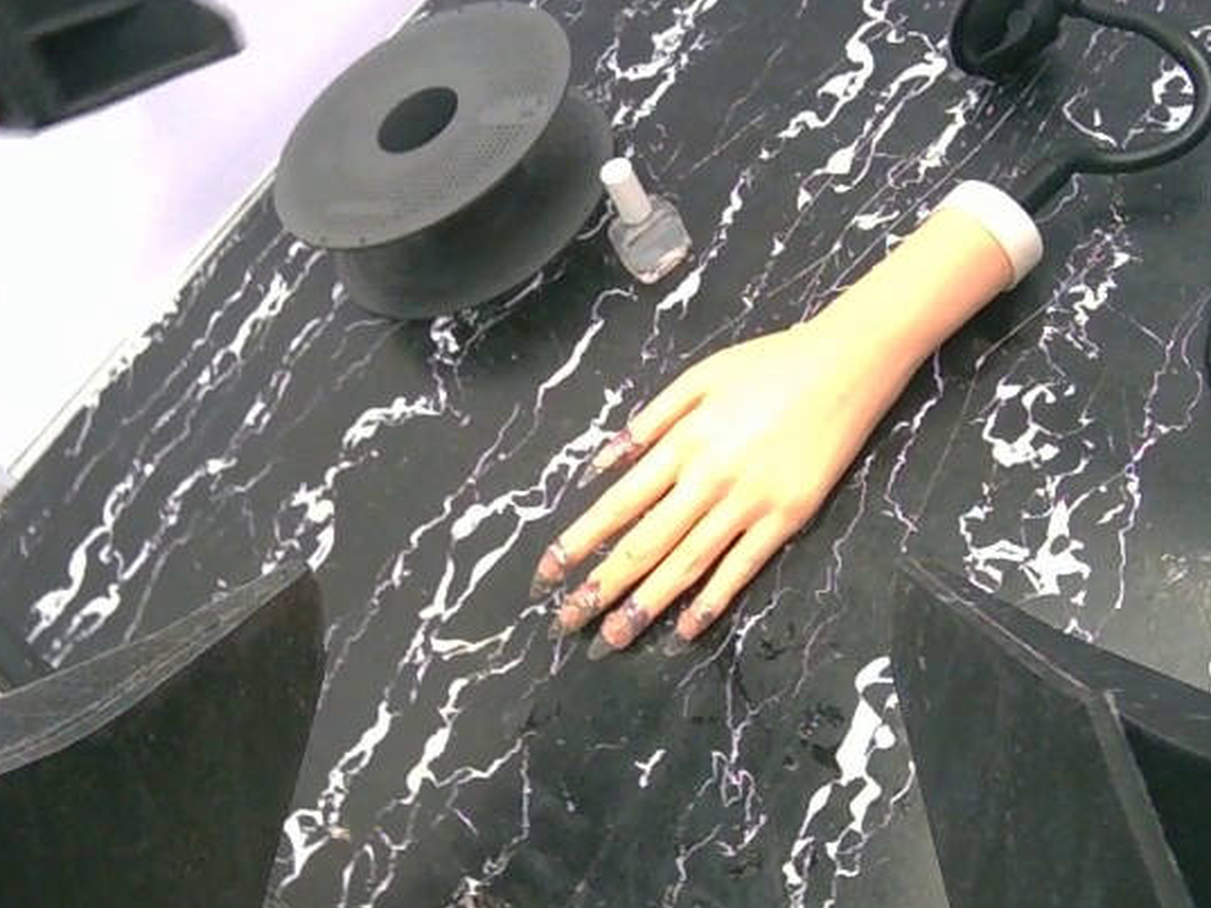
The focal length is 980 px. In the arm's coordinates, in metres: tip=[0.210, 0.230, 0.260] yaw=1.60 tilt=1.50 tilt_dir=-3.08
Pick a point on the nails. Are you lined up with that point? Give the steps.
Nails: at (623, 622)
Where the gripper would land, going straight down: (874, 887)
Error right in the picture ~ -0.085 m
Error up in the picture ~ 0.110 m
Picture right, in the arm's axes = (cos(yaw), sin(yaw)) = (cos(1.60), sin(1.60)) = (-0.029, 1.000)
Picture up, in the arm's axes = (-sin(yaw), cos(yaw)) = (-1.000, -0.029)
Move = error right * picture right + error up * picture up = -0.085 * (-0.029, 1.000) + 0.110 * (-1.000, -0.029) = (-0.108, -0.088) m
New position = tip + move = (0.210, 0.230) + (-0.108, -0.088) = (0.102, 0.142) m
Length of the move = sqrt((-0.108)**2 + (-0.088)**2) = 0.139 m
Lined up (within 0.02 m)? 0.139 >= 0.02, so no
